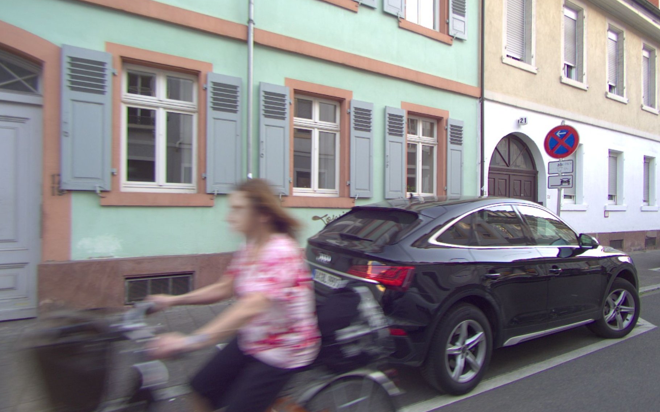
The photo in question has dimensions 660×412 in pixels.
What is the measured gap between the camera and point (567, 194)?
11.1 m

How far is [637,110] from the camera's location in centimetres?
1287

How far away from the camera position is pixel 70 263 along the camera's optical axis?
456 centimetres

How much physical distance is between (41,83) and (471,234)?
5.27 meters

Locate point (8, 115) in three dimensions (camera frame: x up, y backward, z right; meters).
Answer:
(1.08, -4.47, -3.99)

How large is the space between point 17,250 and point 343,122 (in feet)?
16.8

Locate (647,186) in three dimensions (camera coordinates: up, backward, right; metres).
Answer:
(0.70, -13.53, 12.19)

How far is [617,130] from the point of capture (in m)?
12.0

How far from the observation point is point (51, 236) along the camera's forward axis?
451 centimetres

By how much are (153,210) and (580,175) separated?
38.6ft

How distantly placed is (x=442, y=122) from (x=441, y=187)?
1373 millimetres

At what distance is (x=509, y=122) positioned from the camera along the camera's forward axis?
29.9 ft

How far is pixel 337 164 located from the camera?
22.1 ft

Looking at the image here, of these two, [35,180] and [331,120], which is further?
[331,120]

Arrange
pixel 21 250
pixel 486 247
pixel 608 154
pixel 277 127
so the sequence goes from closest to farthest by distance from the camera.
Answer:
pixel 486 247 < pixel 21 250 < pixel 277 127 < pixel 608 154

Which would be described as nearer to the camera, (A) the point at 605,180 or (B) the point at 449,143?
(B) the point at 449,143

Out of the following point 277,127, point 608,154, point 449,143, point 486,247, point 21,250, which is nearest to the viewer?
point 486,247

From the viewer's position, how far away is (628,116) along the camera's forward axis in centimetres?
1251

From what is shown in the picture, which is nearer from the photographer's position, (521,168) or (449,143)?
(449,143)

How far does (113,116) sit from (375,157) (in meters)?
4.40

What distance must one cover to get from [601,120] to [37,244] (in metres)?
14.5

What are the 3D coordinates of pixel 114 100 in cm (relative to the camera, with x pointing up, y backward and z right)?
(137, -482, -290)

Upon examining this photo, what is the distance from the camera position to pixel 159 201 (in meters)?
5.10
